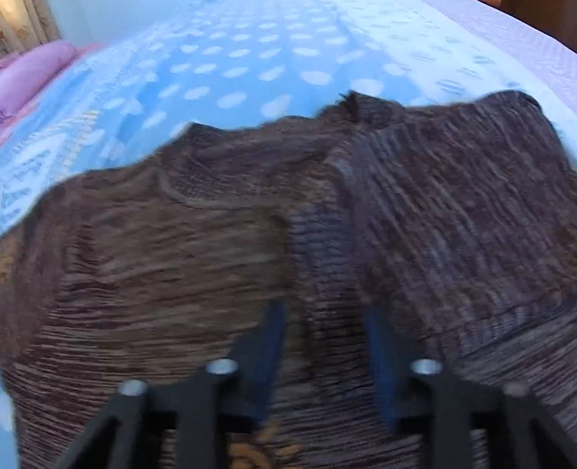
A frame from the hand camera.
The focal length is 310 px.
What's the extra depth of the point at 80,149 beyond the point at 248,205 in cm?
9.9 centimetres
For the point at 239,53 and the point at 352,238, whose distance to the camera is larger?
The point at 239,53
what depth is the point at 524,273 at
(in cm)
12.3 centimetres
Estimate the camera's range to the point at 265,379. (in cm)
7.6 centimetres
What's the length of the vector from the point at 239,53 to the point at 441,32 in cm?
32.3 centimetres
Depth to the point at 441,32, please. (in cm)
36.4 centimetres
